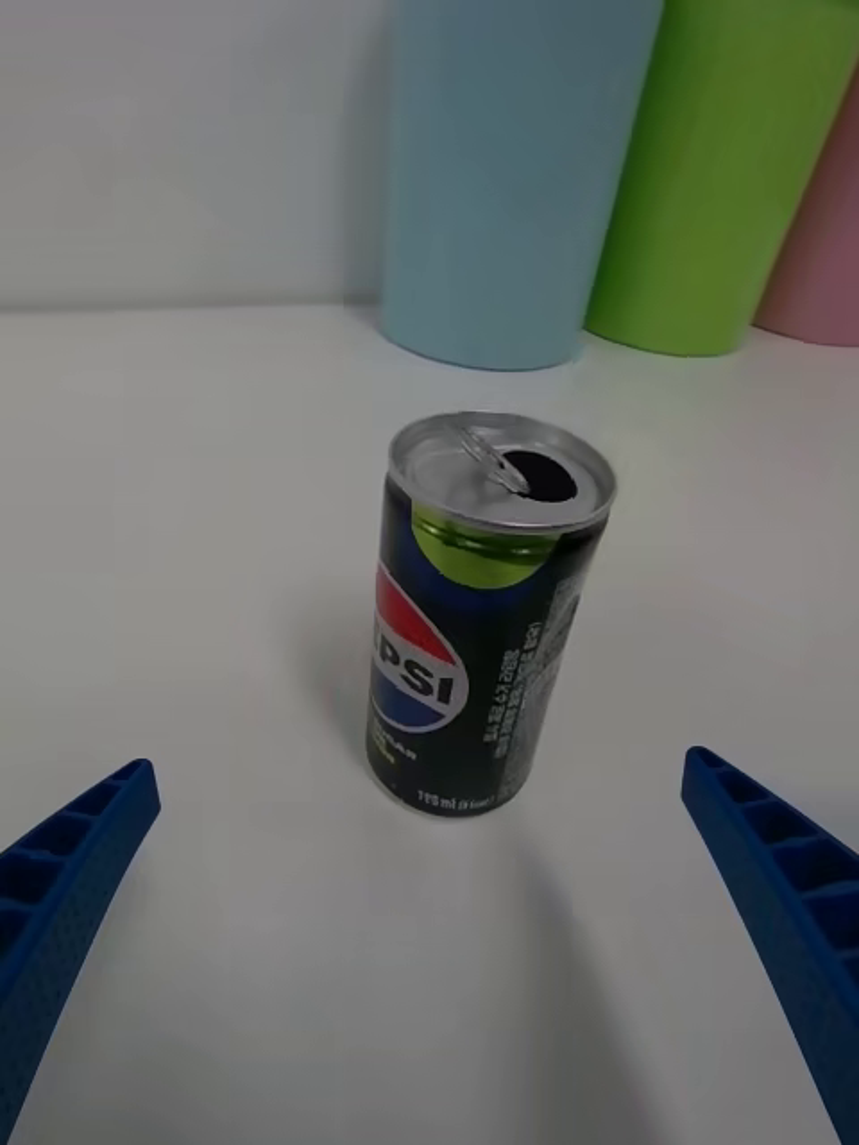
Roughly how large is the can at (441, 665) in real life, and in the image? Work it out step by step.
True size: about 11.0 cm
Edges: (399, 800), (520, 416)
Size in pixels = sqrt((520 - 399)^2 + (800 - 416)^2) = 403 px
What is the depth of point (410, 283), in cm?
46.0
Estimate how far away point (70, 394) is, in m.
0.391
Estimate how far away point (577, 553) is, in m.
0.151
